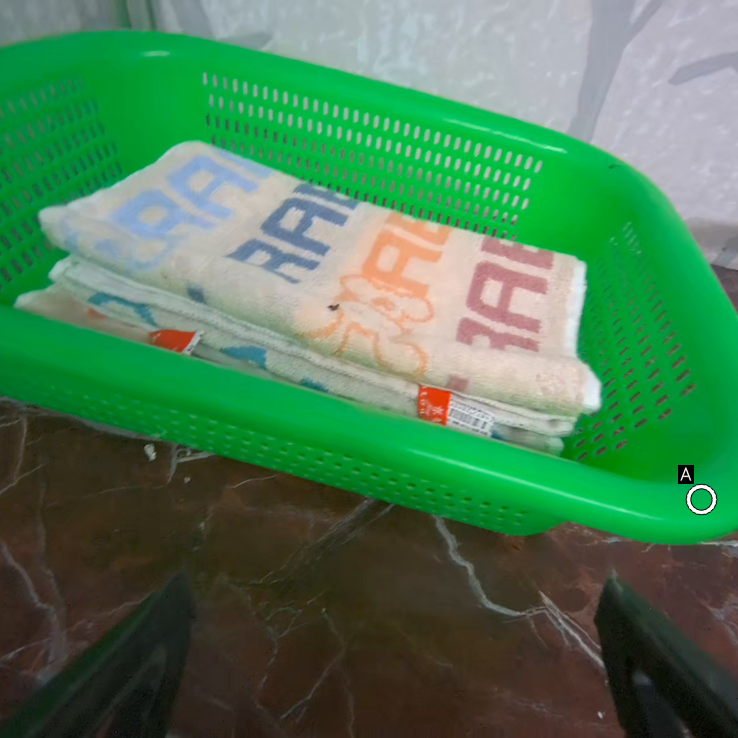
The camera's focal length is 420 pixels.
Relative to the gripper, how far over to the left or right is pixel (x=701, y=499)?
right 8.5cm

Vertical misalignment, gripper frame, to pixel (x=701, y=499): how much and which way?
up 0.7cm

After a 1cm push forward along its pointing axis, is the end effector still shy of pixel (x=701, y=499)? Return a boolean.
true

